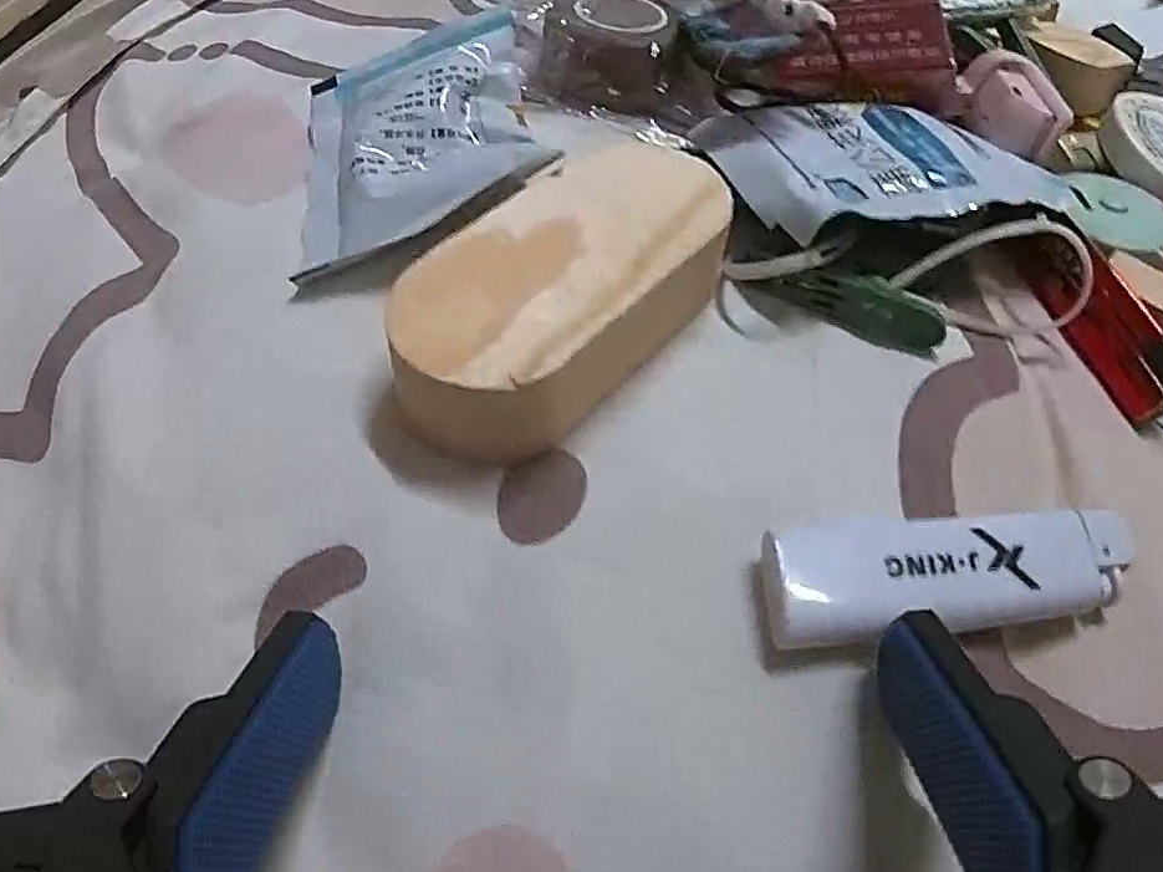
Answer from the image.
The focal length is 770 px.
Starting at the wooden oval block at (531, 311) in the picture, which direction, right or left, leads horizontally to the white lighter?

right

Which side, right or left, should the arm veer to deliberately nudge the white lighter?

right

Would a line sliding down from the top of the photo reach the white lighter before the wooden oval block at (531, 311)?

no

